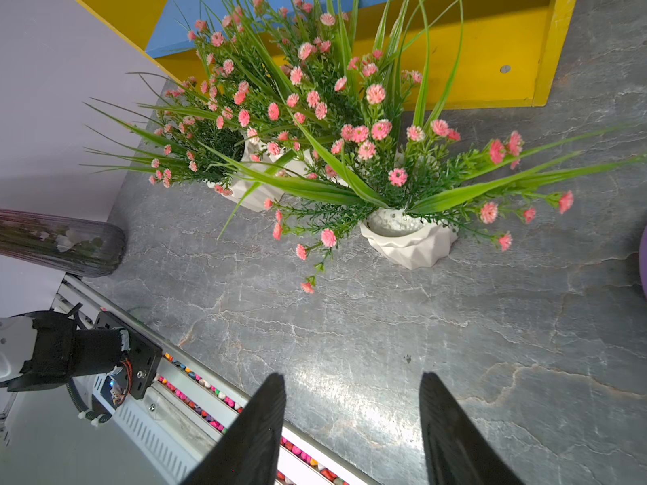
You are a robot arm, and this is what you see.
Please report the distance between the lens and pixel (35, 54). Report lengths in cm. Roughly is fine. It's roughly 56 cm from the lens.
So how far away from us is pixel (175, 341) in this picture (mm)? Somewhere near 438 mm.
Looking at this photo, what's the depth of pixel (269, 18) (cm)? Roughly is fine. The depth is 21 cm.
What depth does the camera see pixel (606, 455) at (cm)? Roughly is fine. Around 18 cm.
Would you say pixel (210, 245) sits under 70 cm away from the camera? Yes
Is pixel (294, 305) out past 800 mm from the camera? No
